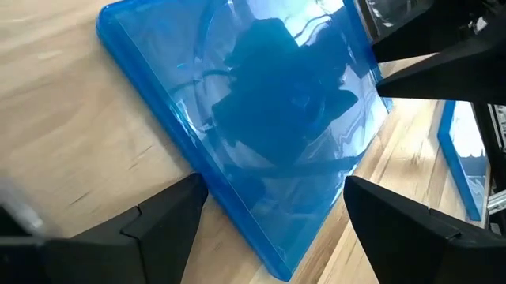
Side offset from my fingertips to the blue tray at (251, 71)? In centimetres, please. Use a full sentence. Laterally, the blue tray at (251, 71) lies away from the gripper tips by 1.2 centimetres left.
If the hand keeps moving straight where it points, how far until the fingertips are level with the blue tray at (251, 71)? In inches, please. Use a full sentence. To be level with the blue tray at (251, 71), the gripper must still advance 1.0 inches.
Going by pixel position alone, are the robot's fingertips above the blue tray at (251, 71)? No.
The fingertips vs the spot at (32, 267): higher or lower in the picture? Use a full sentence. The fingertips are higher in the picture.
